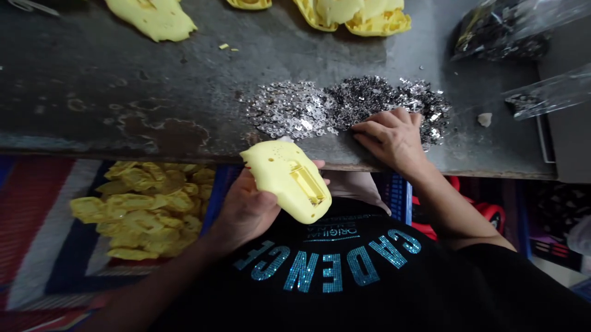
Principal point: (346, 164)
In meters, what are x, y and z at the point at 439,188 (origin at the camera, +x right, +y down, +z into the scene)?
(0.139, 0.047, 0.222)

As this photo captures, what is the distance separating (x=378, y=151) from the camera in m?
0.223

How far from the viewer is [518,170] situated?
0.337m

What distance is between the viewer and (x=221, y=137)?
0.213 m

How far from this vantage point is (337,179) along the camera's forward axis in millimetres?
400

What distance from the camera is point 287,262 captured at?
0.466 ft

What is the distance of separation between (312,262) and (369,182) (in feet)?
0.966

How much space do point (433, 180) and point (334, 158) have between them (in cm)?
15.5

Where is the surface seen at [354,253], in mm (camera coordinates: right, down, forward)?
(8, 120, 153)

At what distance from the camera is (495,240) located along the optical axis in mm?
211

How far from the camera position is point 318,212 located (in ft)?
0.510

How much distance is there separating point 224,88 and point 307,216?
0.270 metres

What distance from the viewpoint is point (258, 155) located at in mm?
129

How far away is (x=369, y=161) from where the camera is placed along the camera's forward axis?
9.96 inches

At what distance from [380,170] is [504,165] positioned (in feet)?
0.980

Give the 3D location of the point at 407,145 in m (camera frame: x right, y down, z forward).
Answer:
(0.080, -0.032, 0.196)

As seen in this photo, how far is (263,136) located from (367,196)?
0.285 m

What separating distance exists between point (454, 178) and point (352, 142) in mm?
680
